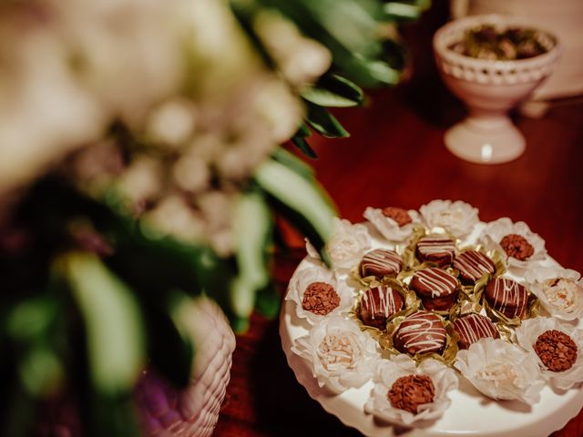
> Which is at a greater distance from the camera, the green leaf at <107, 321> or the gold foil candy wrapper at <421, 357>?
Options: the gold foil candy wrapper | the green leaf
the gold foil candy wrapper
